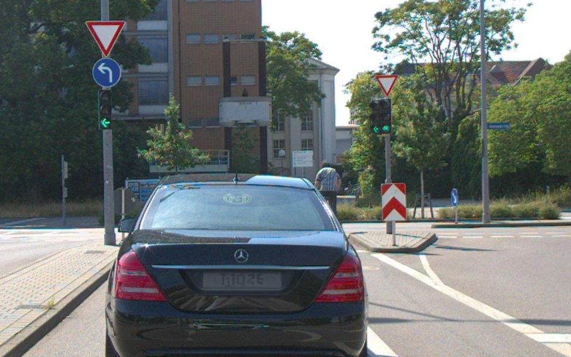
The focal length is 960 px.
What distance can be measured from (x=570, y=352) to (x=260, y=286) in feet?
12.8

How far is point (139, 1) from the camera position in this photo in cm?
6179

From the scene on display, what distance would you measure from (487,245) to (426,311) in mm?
10463

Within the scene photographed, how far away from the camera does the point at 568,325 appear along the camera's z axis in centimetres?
1026

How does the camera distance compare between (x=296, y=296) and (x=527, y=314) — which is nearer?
(x=296, y=296)

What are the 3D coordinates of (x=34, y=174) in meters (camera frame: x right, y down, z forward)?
(-16.59, -0.23, 62.59)

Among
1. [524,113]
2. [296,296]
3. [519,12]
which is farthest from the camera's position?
[519,12]

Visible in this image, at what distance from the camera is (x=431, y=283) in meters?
14.2

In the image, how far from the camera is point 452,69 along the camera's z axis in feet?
258

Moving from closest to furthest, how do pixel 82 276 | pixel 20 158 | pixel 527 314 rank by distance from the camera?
pixel 527 314
pixel 82 276
pixel 20 158

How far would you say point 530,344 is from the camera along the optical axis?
915 centimetres

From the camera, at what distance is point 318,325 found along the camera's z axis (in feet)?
19.3

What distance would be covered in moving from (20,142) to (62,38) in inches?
531

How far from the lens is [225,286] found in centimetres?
593

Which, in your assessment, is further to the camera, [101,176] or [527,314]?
[101,176]

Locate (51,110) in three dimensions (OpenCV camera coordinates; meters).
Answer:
(-14.43, -3.97, 58.52)

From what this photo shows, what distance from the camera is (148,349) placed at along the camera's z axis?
5.87m

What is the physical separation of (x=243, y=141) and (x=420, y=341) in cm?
6434

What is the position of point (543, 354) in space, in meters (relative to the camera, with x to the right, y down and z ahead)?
(2.26, 1.47, 8.54)

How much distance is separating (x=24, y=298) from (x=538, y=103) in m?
43.5

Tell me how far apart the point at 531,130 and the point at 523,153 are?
14.1ft

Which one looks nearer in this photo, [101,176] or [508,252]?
[508,252]

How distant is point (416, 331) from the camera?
9.74m
